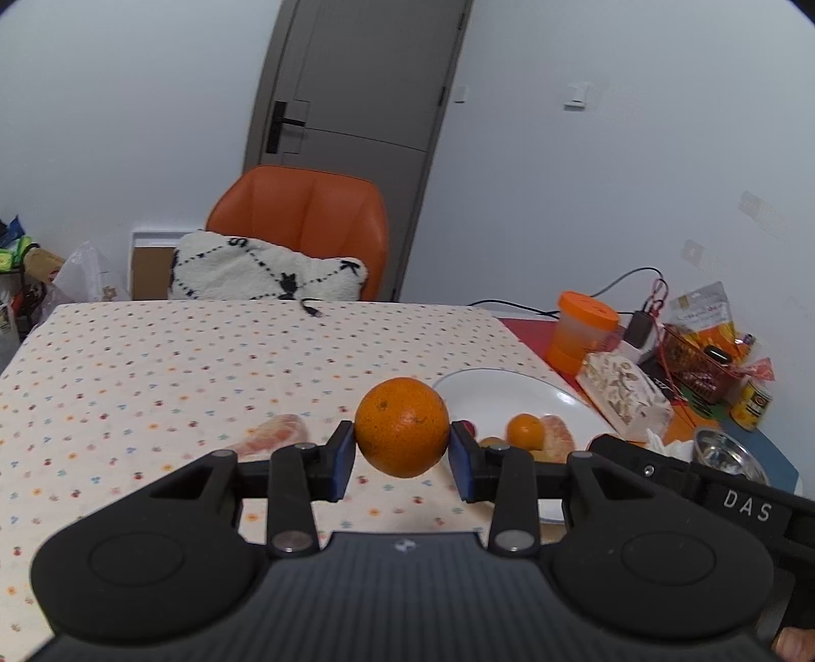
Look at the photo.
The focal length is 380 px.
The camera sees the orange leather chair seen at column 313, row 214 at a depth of 0.92 metres.
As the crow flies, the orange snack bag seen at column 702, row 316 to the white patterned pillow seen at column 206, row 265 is 1.10 metres.
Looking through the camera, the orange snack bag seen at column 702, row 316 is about 0.63 metres away.
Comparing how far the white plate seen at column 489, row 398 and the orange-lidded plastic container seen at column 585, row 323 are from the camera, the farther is the orange-lidded plastic container.
